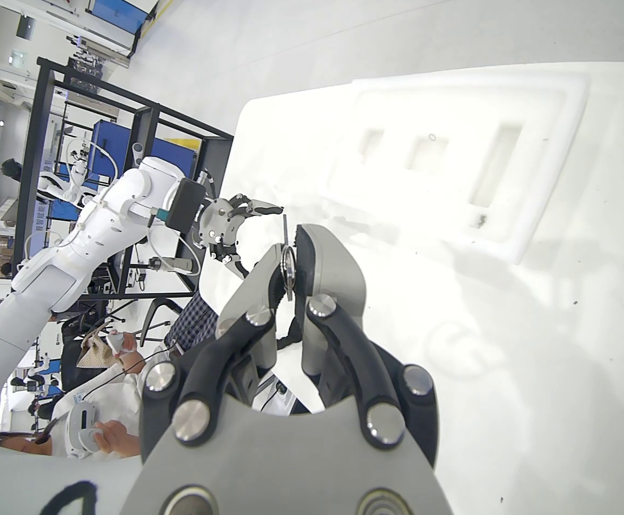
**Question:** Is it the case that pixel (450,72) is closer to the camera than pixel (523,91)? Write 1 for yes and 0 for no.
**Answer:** 0

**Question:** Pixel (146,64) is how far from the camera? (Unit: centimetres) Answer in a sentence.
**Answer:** I'd estimate 396 cm.

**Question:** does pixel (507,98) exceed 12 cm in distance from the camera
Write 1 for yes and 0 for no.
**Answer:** 1

